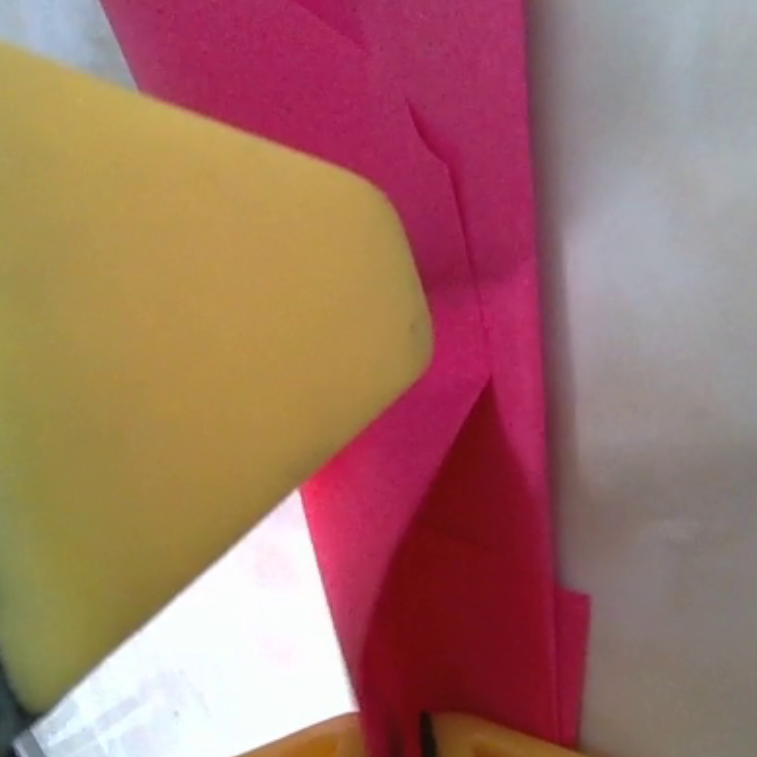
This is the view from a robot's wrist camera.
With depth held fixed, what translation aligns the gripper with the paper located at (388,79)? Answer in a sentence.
Centering the claw on the paper means moving it 0.2 cm left and 7.3 cm up.

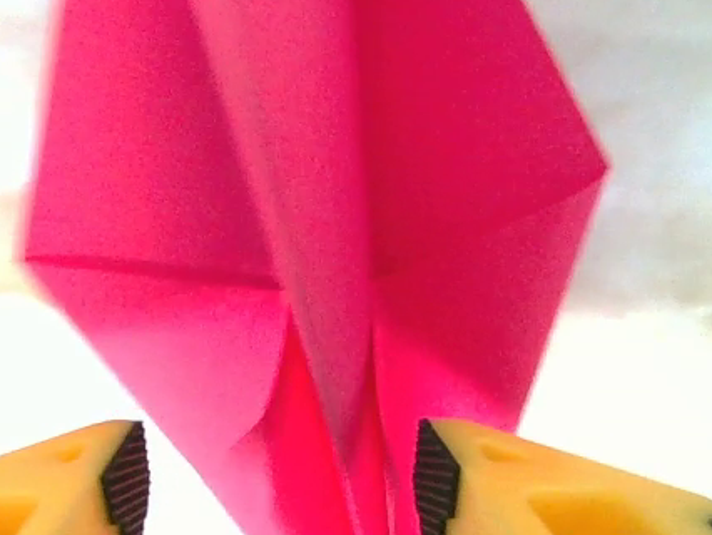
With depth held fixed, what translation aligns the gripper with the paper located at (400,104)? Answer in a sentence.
Centering the claw on the paper means moving it 2.3 cm right and 3.5 cm up.

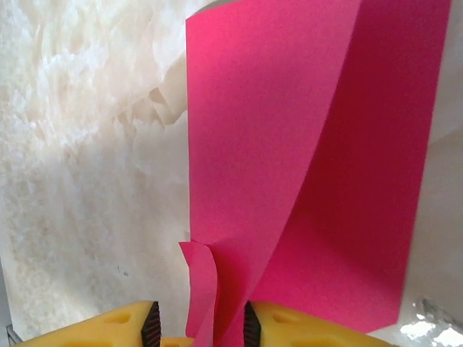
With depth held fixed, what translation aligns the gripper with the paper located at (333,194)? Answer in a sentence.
Centering the claw on the paper located at (333,194) means moving it 4.2 cm right and 2.3 cm up.

